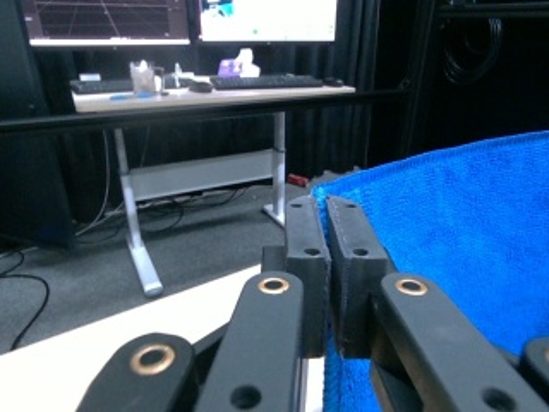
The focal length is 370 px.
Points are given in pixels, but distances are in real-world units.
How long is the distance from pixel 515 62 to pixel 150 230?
168.9 cm

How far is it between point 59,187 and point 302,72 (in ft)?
4.940

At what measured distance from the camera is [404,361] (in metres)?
0.061

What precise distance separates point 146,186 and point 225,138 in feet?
2.111

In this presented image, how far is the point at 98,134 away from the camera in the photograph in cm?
176.6

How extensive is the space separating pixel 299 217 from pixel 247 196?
85.25 inches

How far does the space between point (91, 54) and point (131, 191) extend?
614 mm

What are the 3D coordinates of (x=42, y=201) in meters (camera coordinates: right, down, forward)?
(-0.875, -0.016, 1.415)

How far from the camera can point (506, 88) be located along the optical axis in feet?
4.113

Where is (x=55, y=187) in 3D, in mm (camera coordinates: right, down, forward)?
(-789, -65, 1356)

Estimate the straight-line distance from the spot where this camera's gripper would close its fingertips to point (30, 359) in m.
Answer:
0.444

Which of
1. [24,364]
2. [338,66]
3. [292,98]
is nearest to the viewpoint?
[24,364]

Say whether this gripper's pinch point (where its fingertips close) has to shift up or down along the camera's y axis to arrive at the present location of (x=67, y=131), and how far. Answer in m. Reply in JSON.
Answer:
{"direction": "up", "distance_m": 0.190}

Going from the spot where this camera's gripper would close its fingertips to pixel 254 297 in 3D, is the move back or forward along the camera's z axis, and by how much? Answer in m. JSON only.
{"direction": "back", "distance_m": 0.046}

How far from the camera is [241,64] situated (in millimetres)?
1509

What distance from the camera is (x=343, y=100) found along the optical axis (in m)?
1.304

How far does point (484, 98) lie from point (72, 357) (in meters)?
1.456

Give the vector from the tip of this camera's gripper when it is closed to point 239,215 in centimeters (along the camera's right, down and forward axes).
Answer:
(-20.4, 4.4, 193.8)

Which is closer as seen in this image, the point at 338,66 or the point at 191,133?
the point at 191,133

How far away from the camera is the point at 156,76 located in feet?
4.037

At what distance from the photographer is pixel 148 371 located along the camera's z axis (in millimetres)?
55

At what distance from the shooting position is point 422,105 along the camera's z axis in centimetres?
143.9

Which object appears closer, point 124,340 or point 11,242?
point 124,340

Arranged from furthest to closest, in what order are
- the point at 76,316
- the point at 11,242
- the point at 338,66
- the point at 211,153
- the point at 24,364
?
the point at 338,66 > the point at 211,153 > the point at 11,242 > the point at 76,316 > the point at 24,364

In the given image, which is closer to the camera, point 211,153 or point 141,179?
point 141,179

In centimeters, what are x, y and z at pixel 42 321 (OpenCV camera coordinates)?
(-82.0, 40.9, 132.4)

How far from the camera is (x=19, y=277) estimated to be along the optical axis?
5.067ft
